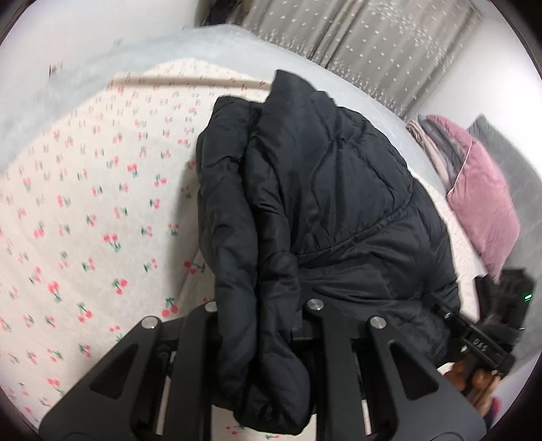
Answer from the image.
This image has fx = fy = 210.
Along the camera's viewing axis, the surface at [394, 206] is one hundred sixty-three millimetres out.
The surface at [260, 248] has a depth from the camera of one hundred two millimetres.
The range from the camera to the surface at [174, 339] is sixty-one millimetres.
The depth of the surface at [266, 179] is one hundred twenty-one millimetres.
